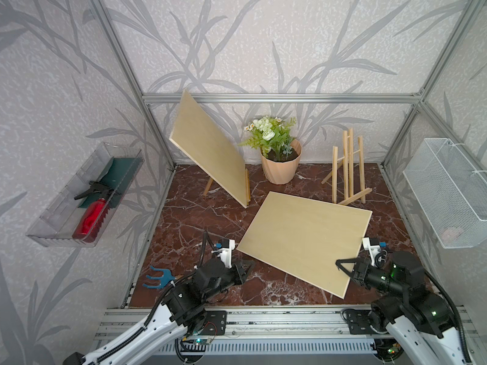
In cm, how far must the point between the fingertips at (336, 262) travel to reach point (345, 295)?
9.3
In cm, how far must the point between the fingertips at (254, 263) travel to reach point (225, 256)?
11.2
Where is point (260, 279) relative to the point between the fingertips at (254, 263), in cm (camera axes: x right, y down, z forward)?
1.8, 8.7, 7.5
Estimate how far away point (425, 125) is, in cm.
97.1
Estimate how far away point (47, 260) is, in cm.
57.8
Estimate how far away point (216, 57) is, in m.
0.855
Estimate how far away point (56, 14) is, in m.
0.596
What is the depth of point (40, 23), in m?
0.558
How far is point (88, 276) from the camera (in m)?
0.711
